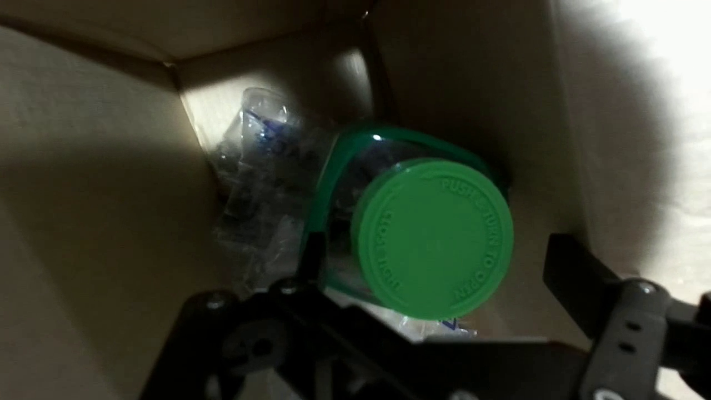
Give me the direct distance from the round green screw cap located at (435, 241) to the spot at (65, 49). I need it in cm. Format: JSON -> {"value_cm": 19.1}
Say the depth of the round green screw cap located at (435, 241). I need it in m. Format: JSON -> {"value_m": 0.142}
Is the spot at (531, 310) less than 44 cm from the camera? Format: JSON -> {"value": true}
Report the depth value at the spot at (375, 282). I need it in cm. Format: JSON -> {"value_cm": 14.2}
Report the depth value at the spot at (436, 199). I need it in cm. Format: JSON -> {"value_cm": 13.9}
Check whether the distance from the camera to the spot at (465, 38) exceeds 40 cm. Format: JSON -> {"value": false}
